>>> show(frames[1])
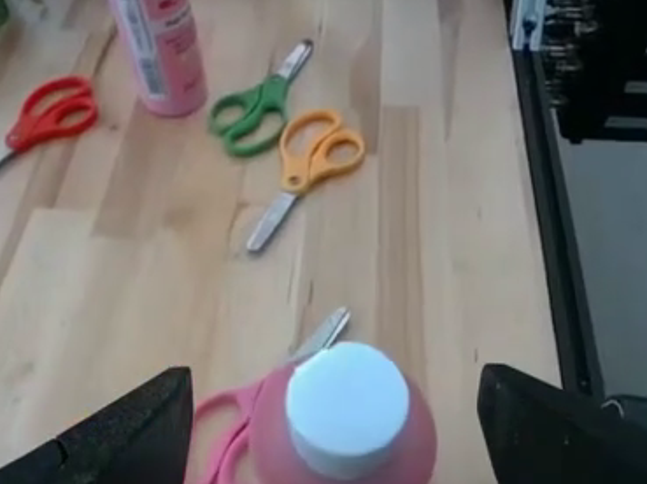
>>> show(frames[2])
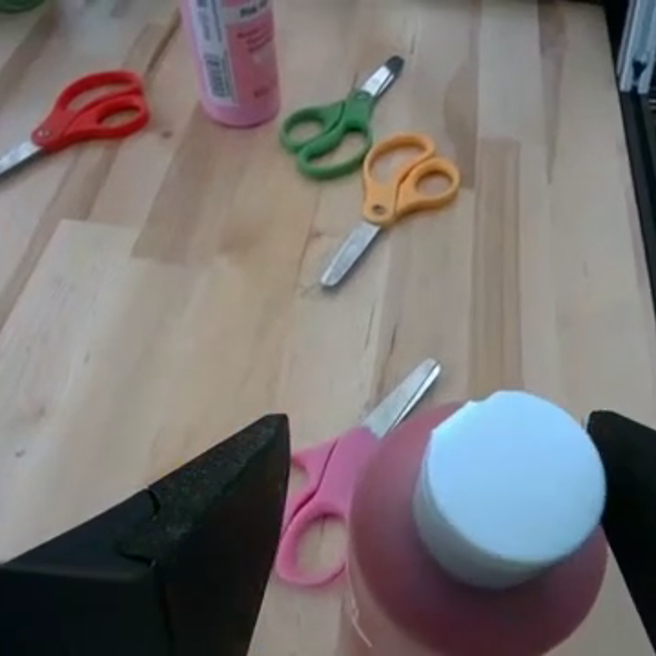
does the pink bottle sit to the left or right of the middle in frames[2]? Right.
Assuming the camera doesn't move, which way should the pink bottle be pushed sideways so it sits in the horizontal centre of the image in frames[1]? Right.
